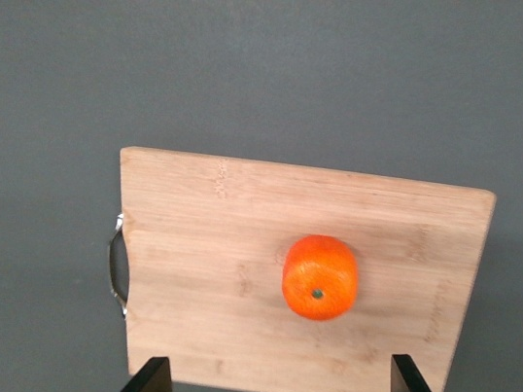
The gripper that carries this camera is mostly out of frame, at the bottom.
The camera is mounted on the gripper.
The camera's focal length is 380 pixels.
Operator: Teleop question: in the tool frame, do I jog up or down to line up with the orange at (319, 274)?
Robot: up
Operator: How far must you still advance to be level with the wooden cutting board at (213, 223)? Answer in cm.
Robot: 18.6
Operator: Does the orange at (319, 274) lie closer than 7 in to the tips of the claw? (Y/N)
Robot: Y
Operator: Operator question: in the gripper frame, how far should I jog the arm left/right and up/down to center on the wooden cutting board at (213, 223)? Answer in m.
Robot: 0.075 left, then 0.059 up
